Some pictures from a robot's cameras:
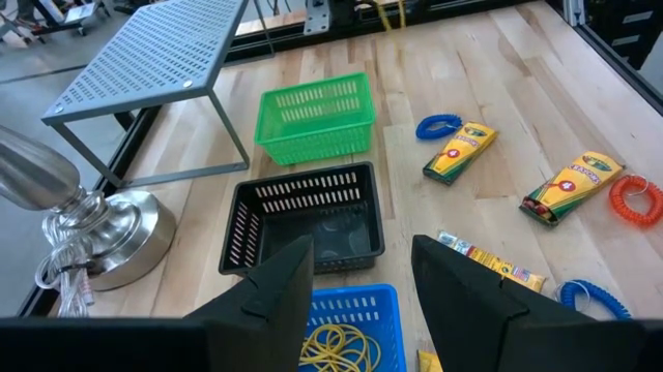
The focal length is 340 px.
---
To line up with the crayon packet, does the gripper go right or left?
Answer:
Right
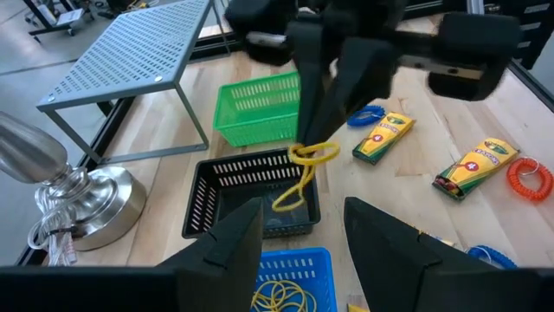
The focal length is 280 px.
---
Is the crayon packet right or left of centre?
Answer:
Right
